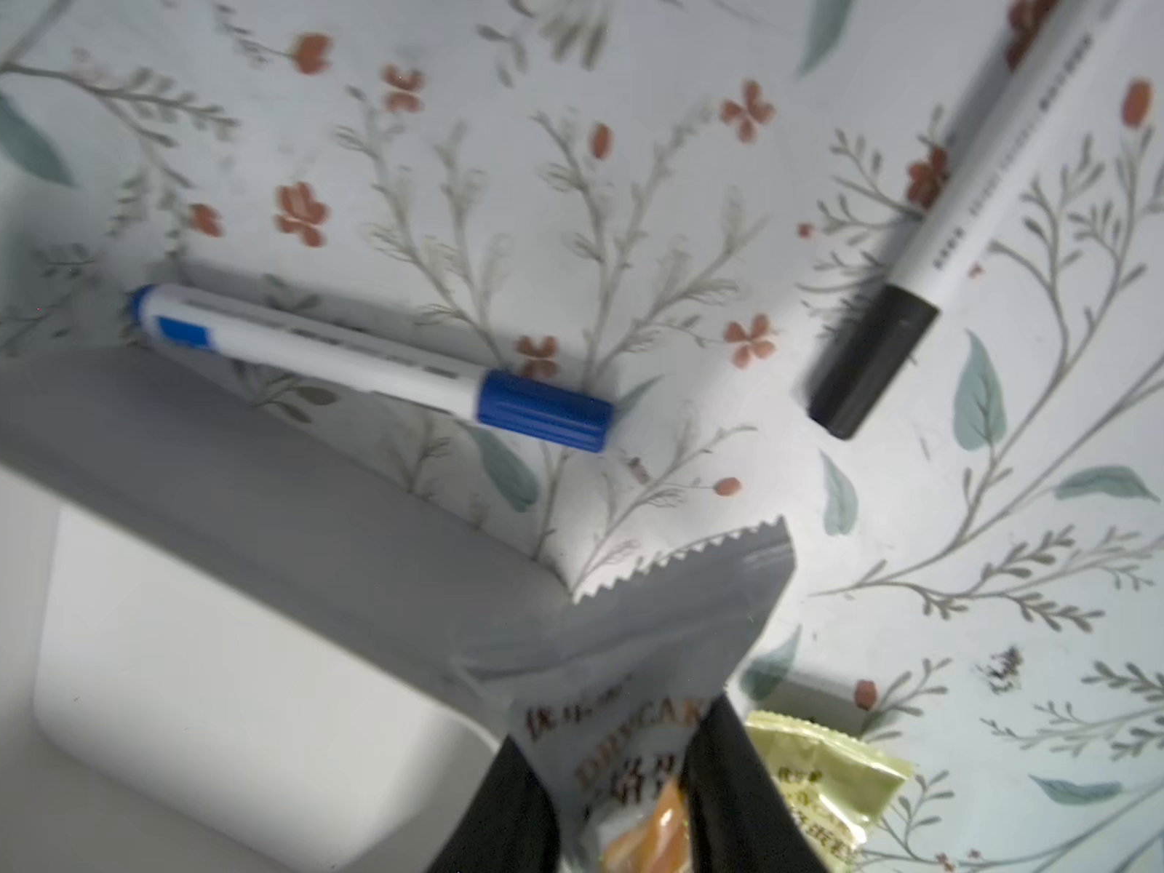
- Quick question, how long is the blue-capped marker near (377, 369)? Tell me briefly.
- around 14.3 cm
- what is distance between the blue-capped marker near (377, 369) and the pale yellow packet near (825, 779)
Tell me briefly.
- approx 18.4 cm
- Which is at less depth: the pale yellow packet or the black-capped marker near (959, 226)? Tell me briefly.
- I'd say the black-capped marker.
